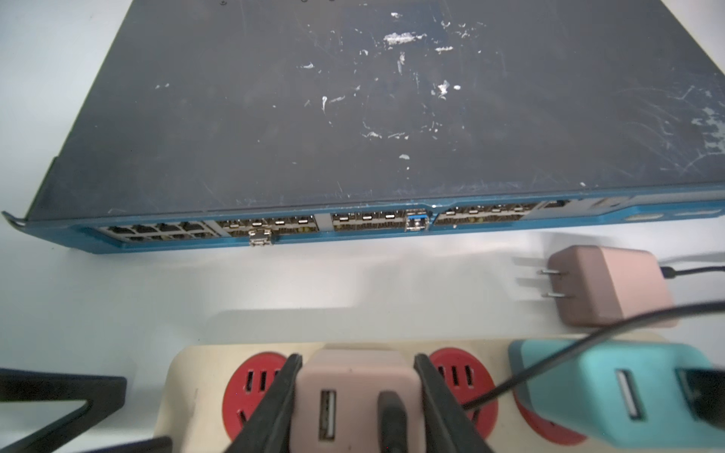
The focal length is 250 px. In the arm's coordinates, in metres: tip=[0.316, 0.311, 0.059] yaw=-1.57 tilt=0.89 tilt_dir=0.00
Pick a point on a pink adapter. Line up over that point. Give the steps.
Pink adapter: at (355, 392)
Spot straight below the gripper: (357, 368)
Offset right in the image ~ 0.000 m
Offset up in the image ~ -0.005 m
Image right, in the arm's axes = (cos(yaw), sin(yaw)) = (cos(-1.57), sin(-1.57)) = (0.001, -1.000)
Image up, in the arm's axes = (-sin(yaw), cos(yaw)) = (1.000, 0.001)
Move = offset right * image right + offset up * image up = 0.000 * (0.001, -1.000) + (-0.005) * (1.000, 0.001) = (-0.005, 0.000) m
Goal = tip + move = (0.316, 0.311) + (-0.005, 0.000) = (0.311, 0.311) m
Distance to move = sqrt((-0.005)**2 + 0.000**2) = 0.005 m
Lined up before moving (within 0.02 m)? 0.005 < 0.02, so yes
